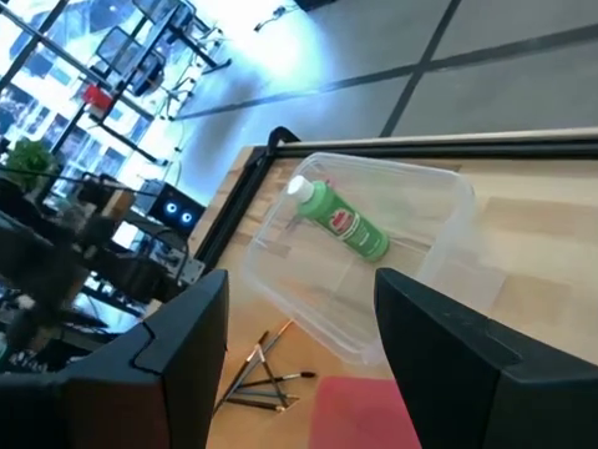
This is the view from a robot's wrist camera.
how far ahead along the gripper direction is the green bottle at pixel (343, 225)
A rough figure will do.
38 cm more.
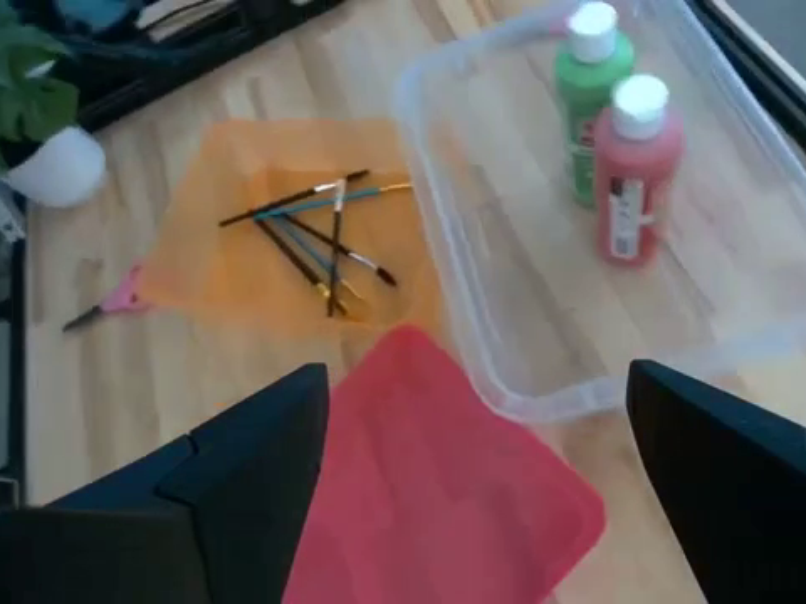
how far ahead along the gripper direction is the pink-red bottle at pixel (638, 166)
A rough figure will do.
22 cm more.
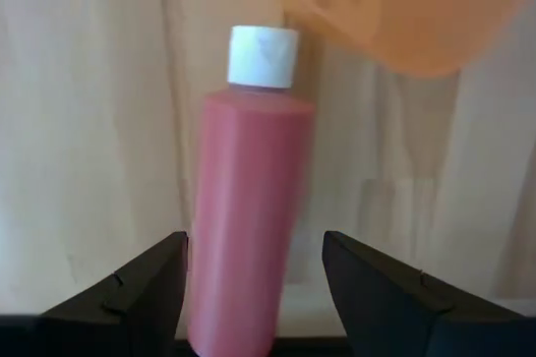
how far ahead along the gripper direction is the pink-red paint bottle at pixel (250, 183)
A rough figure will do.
3 cm more.
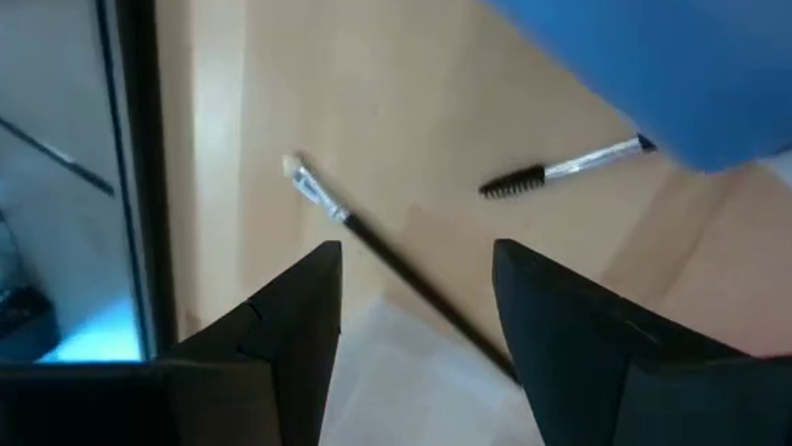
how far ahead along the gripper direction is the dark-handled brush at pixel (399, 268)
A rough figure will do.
8 cm more.
